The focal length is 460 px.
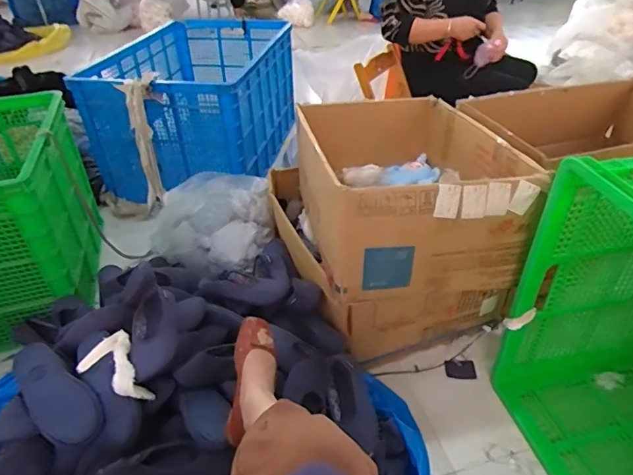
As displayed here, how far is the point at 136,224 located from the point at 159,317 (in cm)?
102.0

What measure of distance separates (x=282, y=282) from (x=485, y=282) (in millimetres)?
539

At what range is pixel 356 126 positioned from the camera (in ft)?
5.61

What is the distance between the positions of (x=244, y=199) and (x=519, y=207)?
0.93 metres

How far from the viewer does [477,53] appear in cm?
186.9

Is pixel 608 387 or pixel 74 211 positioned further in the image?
pixel 74 211

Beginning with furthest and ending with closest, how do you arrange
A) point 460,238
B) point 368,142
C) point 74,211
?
point 368,142, point 74,211, point 460,238

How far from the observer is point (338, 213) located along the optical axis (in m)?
0.96

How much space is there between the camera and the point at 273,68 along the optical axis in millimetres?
2214

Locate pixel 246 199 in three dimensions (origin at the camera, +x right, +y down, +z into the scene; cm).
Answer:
(-24.5, -13.1, 161.5)

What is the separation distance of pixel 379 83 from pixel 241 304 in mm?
1330

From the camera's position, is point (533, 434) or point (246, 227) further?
point (246, 227)

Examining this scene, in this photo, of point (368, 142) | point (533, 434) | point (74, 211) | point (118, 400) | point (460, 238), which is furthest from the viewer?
point (368, 142)

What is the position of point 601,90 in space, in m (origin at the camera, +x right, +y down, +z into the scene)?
(1.020, -0.525, 1.654)

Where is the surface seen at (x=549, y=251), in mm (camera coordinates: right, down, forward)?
(496, 31, 987)

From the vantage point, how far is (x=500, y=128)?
1.29m

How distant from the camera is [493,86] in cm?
190.7

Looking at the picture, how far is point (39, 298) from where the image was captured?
133.9cm

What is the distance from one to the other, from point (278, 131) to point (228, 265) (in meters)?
1.11

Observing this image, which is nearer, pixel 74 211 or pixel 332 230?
pixel 332 230

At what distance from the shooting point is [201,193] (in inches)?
67.14

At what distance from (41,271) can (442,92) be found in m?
1.66

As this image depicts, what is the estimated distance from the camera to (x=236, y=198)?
1.62 m
